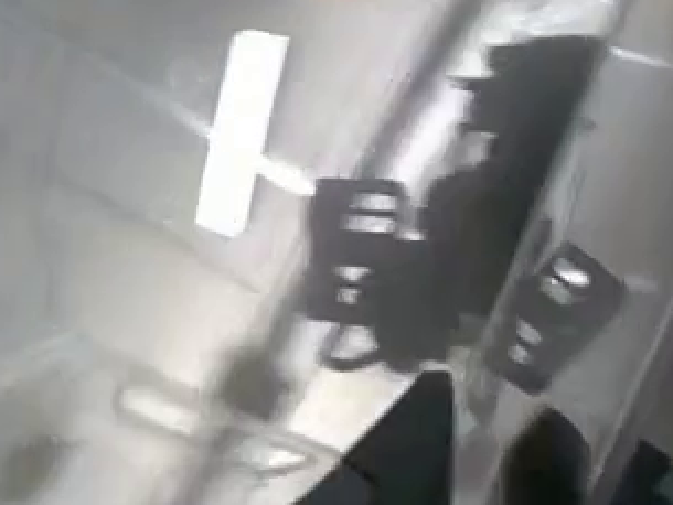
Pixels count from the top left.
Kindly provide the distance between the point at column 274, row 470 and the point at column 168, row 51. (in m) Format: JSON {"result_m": 0.104}
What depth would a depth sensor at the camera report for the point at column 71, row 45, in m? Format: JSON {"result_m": 0.169}
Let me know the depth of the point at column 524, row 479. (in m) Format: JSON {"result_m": 0.089}
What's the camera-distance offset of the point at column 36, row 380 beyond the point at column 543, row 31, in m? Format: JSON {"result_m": 0.052}
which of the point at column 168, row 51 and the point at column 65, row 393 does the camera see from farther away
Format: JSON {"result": "point at column 65, row 393"}
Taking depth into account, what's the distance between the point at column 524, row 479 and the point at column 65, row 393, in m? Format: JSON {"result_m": 0.139}
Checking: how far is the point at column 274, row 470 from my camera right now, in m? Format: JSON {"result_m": 0.184}
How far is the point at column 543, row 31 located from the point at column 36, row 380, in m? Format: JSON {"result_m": 0.151}
